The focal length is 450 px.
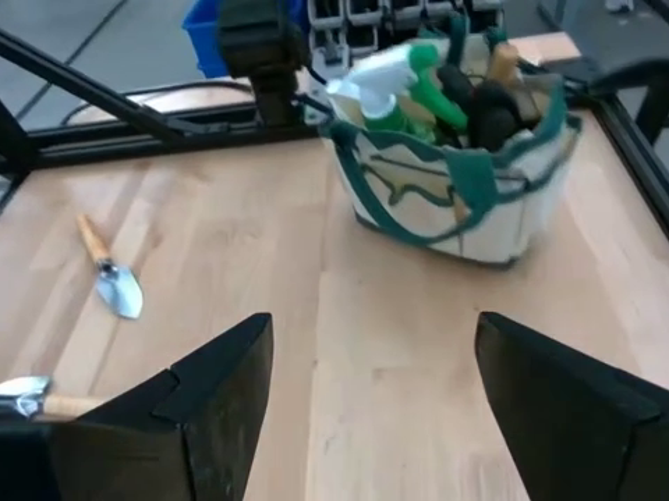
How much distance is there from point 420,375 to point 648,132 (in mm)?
438

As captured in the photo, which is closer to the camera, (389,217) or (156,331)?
(389,217)

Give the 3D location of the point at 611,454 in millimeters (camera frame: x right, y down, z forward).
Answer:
(38, 28, 62)

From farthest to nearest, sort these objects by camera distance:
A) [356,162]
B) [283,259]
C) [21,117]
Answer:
[21,117] > [283,259] > [356,162]

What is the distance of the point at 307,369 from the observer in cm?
35.9

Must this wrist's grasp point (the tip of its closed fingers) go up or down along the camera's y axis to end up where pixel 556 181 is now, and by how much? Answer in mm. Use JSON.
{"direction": "up", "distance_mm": 69}

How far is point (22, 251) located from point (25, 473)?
0.578 m

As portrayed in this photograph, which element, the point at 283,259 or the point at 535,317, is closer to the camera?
the point at 535,317

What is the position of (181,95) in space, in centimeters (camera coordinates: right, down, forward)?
(-23.4, -23.8, 68.6)

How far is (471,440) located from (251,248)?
0.874 feet

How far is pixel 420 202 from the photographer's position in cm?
33.9

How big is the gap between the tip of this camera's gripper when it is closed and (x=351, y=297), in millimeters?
290

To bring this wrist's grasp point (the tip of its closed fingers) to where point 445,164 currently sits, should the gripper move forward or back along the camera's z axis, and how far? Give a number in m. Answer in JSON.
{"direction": "forward", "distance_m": 0.186}

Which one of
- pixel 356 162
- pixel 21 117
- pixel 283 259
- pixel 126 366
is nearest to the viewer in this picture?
pixel 356 162

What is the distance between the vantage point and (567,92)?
1.694ft

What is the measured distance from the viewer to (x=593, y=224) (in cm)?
40.9

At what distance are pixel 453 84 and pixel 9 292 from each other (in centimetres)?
48.0

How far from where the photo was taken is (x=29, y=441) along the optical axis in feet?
0.114

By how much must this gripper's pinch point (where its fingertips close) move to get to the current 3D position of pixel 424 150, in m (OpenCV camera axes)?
(0.050, -0.085, 0.188)

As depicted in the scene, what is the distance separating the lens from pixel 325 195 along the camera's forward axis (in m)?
0.490

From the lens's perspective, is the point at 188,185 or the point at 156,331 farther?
the point at 188,185

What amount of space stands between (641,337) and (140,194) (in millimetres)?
526

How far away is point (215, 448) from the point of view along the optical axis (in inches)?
2.71

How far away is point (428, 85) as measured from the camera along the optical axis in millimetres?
322

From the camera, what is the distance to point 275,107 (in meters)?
0.543

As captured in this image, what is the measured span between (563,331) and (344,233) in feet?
0.693

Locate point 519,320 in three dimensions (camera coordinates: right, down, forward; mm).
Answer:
(146, 56, 358)
